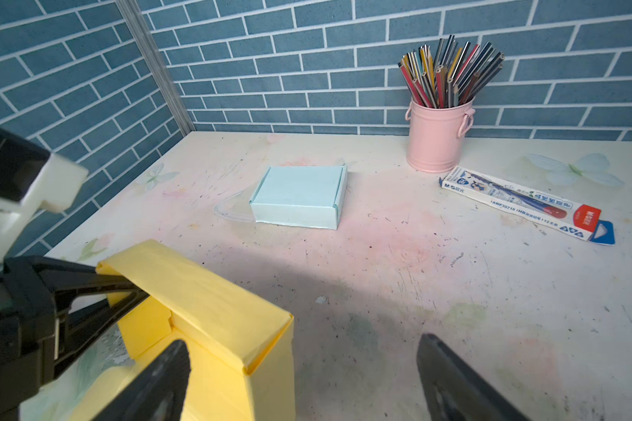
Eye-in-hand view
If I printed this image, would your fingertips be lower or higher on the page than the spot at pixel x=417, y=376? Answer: higher
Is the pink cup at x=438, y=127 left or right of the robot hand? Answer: right
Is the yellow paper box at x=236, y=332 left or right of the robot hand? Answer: left
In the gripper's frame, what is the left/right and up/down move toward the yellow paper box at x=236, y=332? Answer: 3.4 cm left, 3.7 cm down
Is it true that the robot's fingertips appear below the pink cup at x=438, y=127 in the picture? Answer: yes
